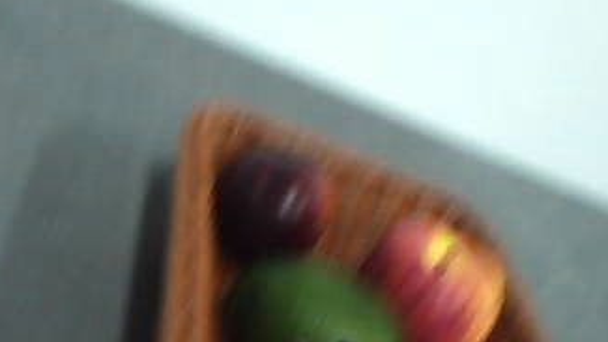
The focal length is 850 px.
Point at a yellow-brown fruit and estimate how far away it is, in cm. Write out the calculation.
Location: (313, 314)
Edge pixels: (229, 312), (399, 327)
Size in the image = sqrt((399 - 229)**2 + (327 - 312)**2) = 171 px
Real size ~ 7.4 cm
Depth = focal length * real size / size in the image = 850 * 7.4 / 171 = 36.8 cm
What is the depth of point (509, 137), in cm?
84.1
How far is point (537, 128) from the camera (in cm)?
84.0
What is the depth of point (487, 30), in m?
0.78
